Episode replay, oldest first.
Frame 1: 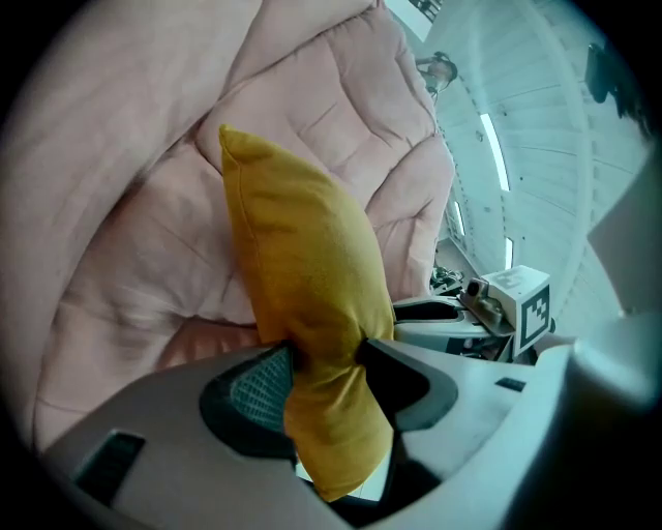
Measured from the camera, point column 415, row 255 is 30.5cm away.
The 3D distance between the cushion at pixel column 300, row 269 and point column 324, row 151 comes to 29.5cm.
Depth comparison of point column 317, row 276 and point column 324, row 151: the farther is point column 324, row 151.
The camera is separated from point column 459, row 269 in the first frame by 424.7cm.
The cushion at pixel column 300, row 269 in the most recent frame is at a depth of 9.3cm.
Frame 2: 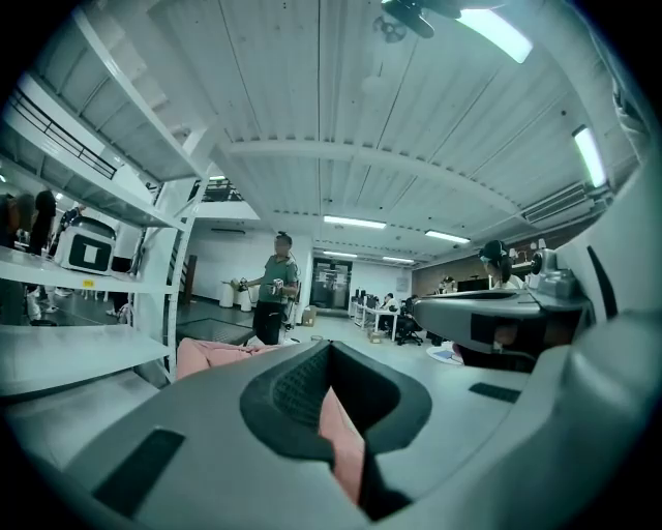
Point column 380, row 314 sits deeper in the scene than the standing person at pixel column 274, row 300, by 206.1cm.
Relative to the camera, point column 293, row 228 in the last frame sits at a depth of 461.2cm.
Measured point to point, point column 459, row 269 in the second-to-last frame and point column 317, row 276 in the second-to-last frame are 595.3cm apart.
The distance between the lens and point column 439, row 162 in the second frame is 163.1cm.
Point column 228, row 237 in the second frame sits 425.5cm from the camera.
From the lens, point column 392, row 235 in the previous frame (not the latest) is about 33.6cm away.
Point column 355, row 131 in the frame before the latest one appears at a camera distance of 27.6cm.
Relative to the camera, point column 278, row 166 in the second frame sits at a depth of 217.3cm.
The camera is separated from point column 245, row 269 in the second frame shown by 422.1cm.
